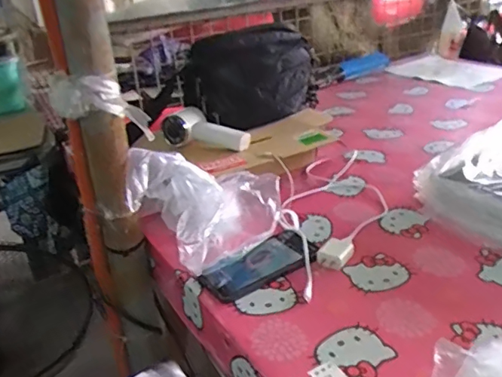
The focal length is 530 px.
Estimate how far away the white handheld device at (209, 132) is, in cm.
95.7
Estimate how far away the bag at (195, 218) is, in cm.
77.3
